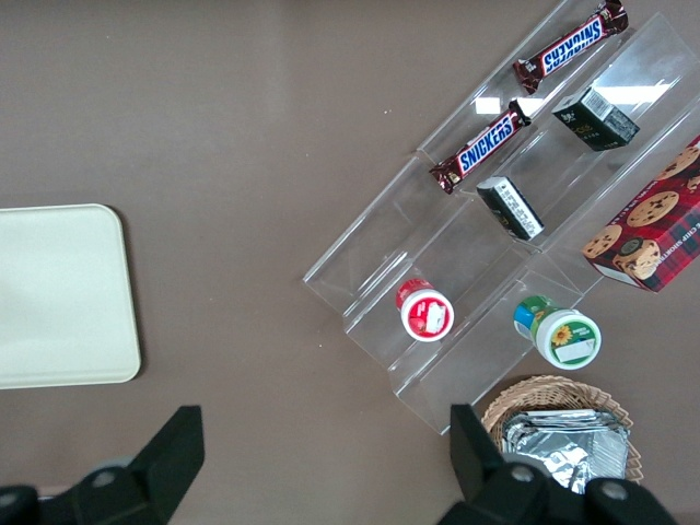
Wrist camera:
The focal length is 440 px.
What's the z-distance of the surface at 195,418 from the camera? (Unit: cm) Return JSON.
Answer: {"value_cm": 13.2}
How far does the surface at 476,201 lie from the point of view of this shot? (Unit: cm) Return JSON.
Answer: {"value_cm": 57.5}
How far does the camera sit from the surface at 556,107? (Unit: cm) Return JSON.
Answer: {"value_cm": 48.7}
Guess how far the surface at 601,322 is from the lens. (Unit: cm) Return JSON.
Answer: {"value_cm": 60.2}
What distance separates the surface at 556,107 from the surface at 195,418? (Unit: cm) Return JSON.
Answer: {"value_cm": 49.7}
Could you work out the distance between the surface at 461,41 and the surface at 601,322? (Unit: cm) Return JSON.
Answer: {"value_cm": 42.0}
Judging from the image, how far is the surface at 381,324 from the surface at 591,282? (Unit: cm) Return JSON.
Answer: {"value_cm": 26.5}
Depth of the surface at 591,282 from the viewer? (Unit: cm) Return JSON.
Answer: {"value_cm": 53.3}
